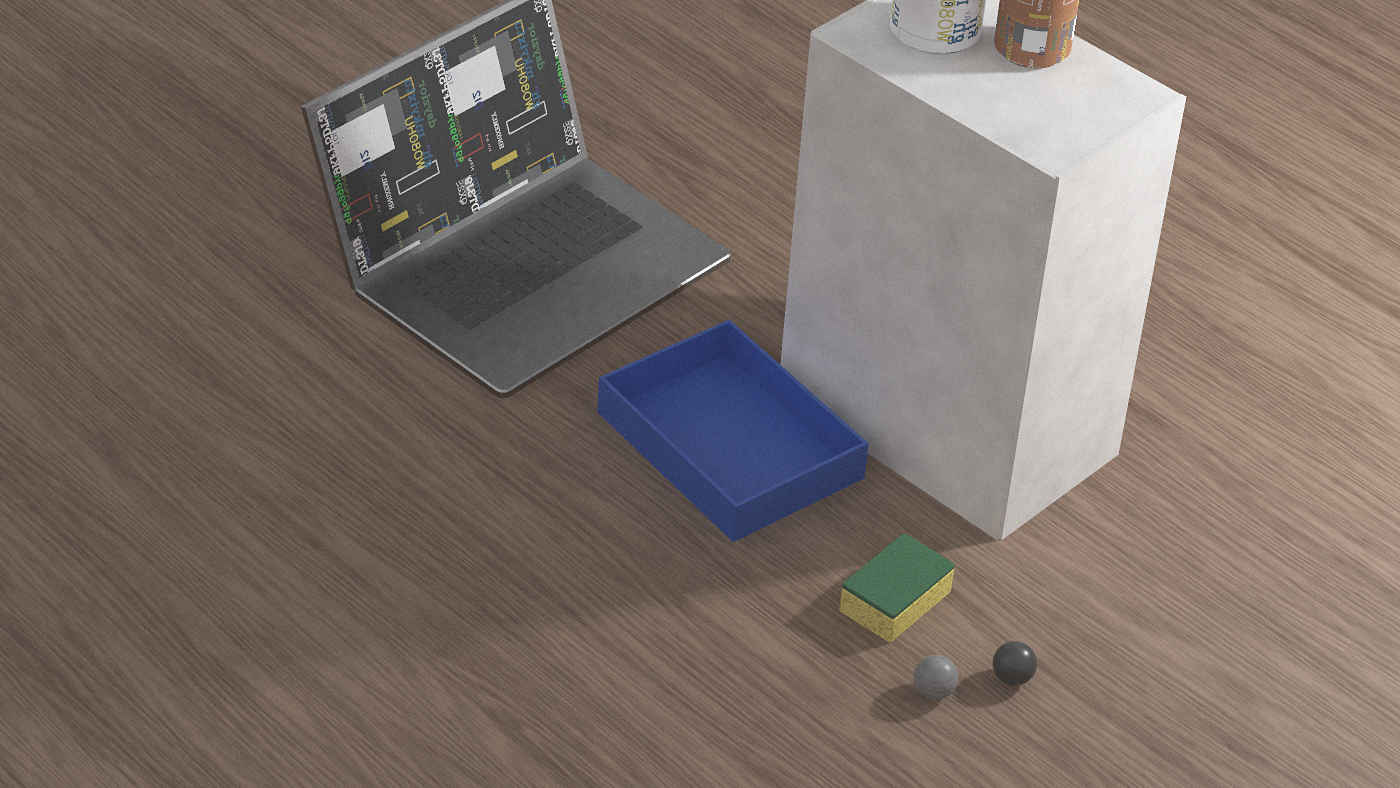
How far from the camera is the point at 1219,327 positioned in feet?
11.335

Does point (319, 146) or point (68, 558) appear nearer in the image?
point (68, 558)

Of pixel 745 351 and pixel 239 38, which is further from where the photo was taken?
pixel 239 38

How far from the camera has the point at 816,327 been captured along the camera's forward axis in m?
3.235

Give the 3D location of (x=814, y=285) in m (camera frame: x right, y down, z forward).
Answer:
(0.117, -0.110, 3.206)

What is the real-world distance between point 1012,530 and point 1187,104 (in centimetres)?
79.9

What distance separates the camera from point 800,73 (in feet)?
12.379

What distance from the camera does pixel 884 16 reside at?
3.061 metres

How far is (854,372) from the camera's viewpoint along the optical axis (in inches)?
126.94

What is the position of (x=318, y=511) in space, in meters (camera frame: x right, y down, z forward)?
(-0.383, 0.118, 3.162)

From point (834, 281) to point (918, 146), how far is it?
0.766ft

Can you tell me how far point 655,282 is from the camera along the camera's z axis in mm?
3444

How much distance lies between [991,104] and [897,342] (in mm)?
302

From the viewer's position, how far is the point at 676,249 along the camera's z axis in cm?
348.9

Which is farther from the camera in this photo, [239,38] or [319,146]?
[239,38]

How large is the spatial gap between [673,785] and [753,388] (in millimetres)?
564

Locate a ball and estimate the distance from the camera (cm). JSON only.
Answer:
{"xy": [1014, 663], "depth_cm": 300.3}

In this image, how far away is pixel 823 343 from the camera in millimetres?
3239
